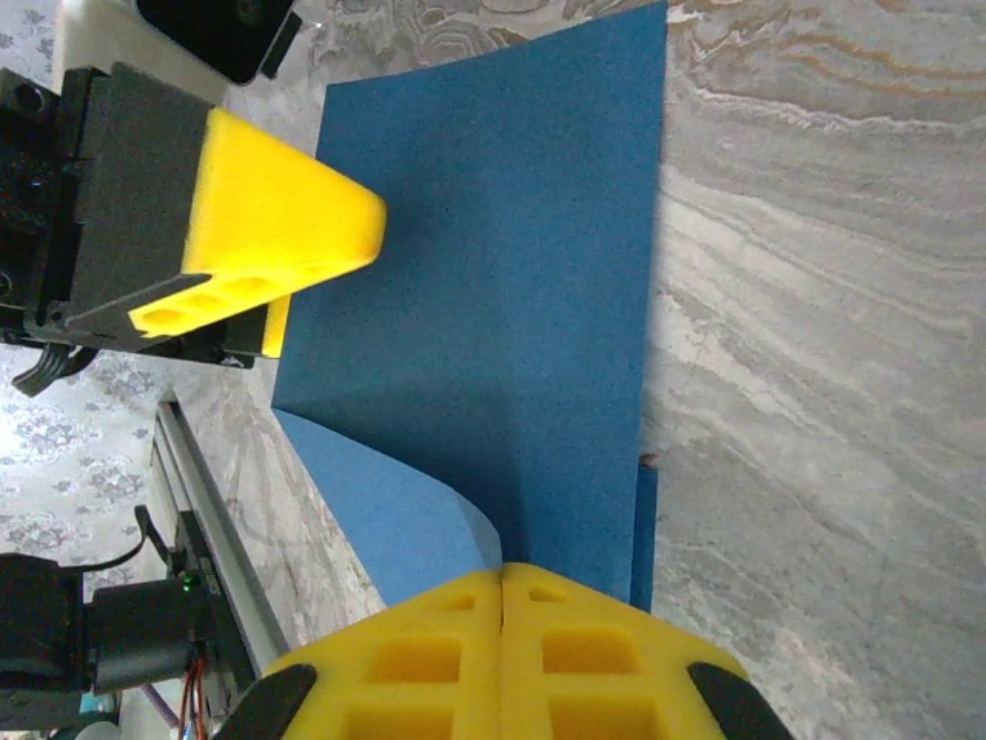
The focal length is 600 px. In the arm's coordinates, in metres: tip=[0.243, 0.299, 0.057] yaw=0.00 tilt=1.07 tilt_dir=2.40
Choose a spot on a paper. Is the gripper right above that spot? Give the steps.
Paper: at (493, 278)
Spot straight below the gripper: (668, 572)
Error right in the image ≈ -0.032 m
Error up in the image ≈ 0.067 m
Image right, in the arm's axes = (cos(yaw), sin(yaw)) = (cos(0.00), sin(0.00)) = (1.000, 0.000)
Image up, in the arm's axes = (-sin(yaw), cos(yaw)) = (0.000, 1.000)
Move = error right × image right + error up × image up = -0.032 × (1.000, 0.000) + 0.067 × (0.000, 1.000) = (-0.032, 0.067) m
New position = tip + move = (0.243, 0.299) + (-0.032, 0.067) = (0.211, 0.366) m
Distance to move = √((-0.032)² + 0.067²) = 0.074 m
Lined up (within 0.02 m)? 0.074 ≥ 0.02, so no
